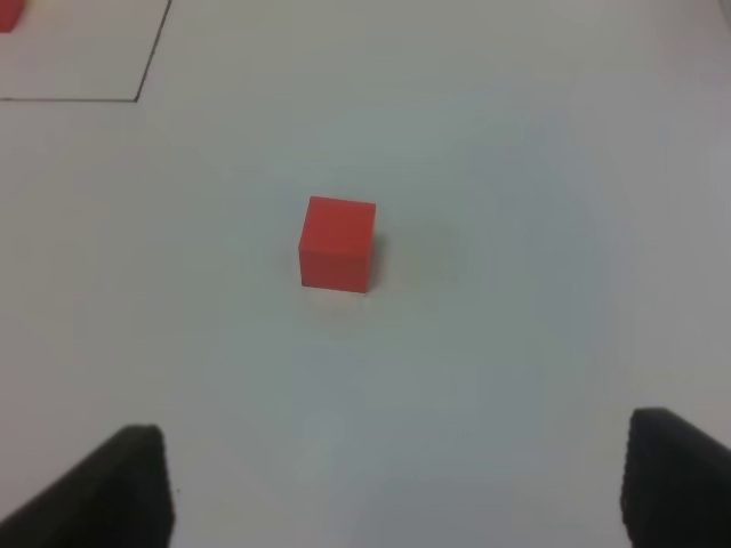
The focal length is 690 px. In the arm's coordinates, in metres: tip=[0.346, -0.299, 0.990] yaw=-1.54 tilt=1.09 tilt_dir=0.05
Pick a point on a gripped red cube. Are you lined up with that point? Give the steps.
Gripped red cube: at (336, 242)
Going straight down, the gripper lands: below the picture
Error right in the picture ≈ -0.017 m
Error up in the picture ≈ 0.207 m
Picture right, in the arm's axes = (cos(yaw), sin(yaw)) = (cos(-1.54), sin(-1.54)) = (0.031, -1.000)
Picture up, in the arm's axes = (-sin(yaw), cos(yaw)) = (1.000, 0.031)
Move = error right × picture right + error up × picture up = -0.017 × (0.031, -1.000) + 0.207 × (1.000, 0.031) = (0.206, 0.023) m
New position = tip + move = (0.346, -0.299) + (0.206, 0.023) = (0.552, -0.276) m
Distance to move = √(0.206² + 0.023²) = 0.207 m
Lined up (within 0.02 m)? 0.207 ≥ 0.02, so no
